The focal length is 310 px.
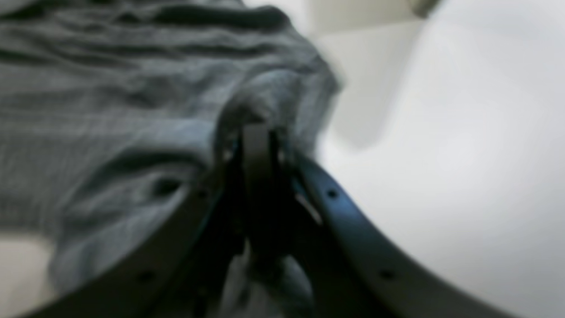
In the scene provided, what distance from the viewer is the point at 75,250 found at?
0.619 ft

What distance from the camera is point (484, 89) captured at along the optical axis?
0.38m

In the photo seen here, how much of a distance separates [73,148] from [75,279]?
9.4 centimetres

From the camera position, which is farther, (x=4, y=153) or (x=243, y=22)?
(x=243, y=22)

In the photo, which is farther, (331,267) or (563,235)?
(563,235)

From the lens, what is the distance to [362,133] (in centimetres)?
30.3

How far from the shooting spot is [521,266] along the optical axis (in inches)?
10.96

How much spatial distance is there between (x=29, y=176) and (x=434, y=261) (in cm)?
31.7

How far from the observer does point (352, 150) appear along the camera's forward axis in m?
0.29

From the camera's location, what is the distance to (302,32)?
13.71 inches

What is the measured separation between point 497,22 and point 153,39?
462 mm

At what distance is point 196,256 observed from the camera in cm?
6.6

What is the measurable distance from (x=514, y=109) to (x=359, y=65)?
19.6 centimetres

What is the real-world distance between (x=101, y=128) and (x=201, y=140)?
7.7cm

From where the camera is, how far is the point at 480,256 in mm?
272

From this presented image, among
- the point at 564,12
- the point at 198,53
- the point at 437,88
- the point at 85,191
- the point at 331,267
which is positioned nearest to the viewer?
the point at 331,267

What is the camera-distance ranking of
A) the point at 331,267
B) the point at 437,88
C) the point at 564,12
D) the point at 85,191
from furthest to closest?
the point at 564,12
the point at 437,88
the point at 85,191
the point at 331,267

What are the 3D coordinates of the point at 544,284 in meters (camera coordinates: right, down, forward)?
(0.232, 0.112, 0.276)

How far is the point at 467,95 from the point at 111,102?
372mm

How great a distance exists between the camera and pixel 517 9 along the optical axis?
477 millimetres

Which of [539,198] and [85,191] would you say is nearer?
[85,191]

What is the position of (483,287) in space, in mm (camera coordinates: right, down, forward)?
(169, 109, 260)

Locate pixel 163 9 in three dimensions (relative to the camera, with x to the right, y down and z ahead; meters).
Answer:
(-0.107, -0.133, 0.274)
